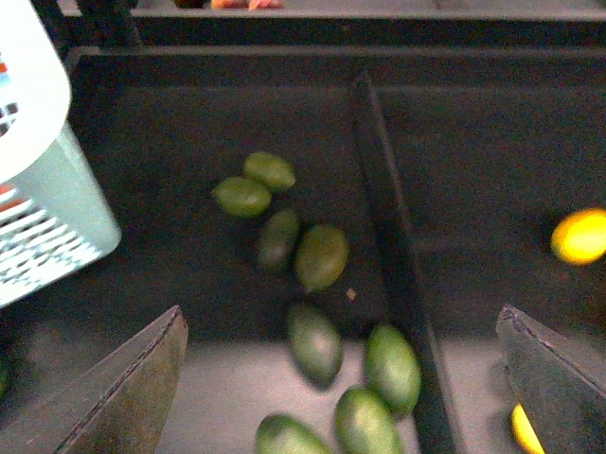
**the depth at point column 301, row 236?
1) 975mm 2) 525mm**
2) 525mm

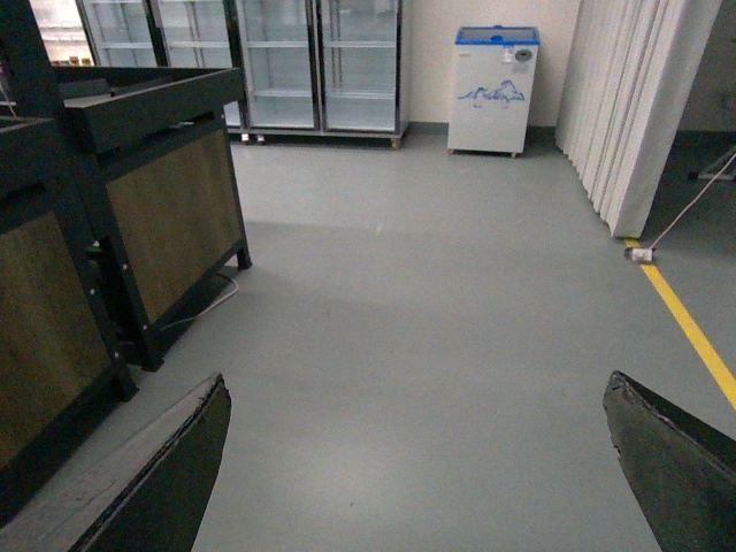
**the depth at point column 107, row 207?
1) 574mm 2) 1100mm**
2) 1100mm

